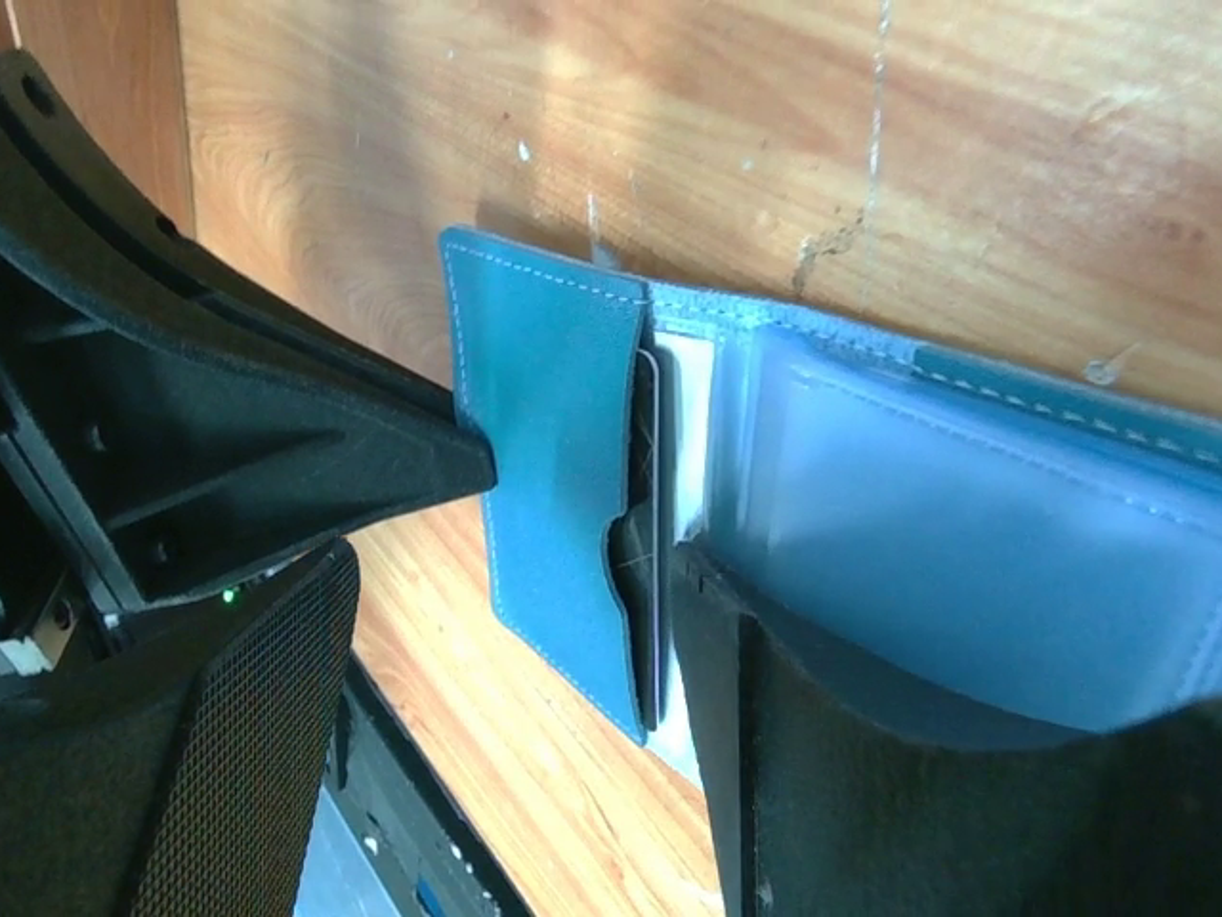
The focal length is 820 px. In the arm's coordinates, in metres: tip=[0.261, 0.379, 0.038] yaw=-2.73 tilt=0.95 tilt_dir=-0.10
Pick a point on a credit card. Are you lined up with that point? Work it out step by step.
Credit card: pixel (680, 394)
Where the gripper would land, going straight down: (593, 529)
Offset right in the picture ≈ 0.019 m
Offset up in the picture ≈ 0.033 m
Picture right, in the arm's axes = (cos(yaw), sin(yaw)) = (cos(-2.73), sin(-2.73)) = (-0.916, -0.400)
Picture up, in the arm's axes = (-sin(yaw), cos(yaw)) = (0.400, -0.916)
Move = offset right × picture right + offset up × picture up = 0.019 × (-0.916, -0.400) + 0.033 × (0.400, -0.916) = (-0.004, -0.038) m
Goal = tip + move = (0.261, 0.379) + (-0.004, -0.038) = (0.257, 0.341) m
Distance to move = √((-0.004)² + (-0.038)²) = 0.038 m
Lined up (within 0.02 m)? 0.038 ≥ 0.02, so no
